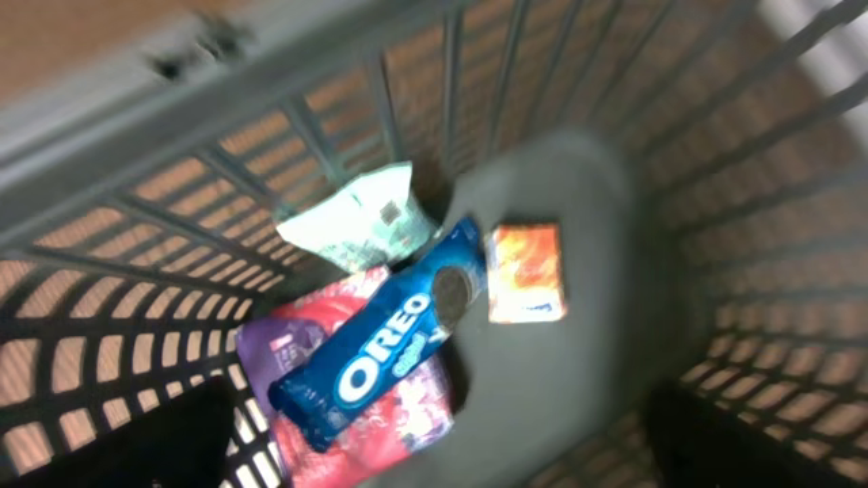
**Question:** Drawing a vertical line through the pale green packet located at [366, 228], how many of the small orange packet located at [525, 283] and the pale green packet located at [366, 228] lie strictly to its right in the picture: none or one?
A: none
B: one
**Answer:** B

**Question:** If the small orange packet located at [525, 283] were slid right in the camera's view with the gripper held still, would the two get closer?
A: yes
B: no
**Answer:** B

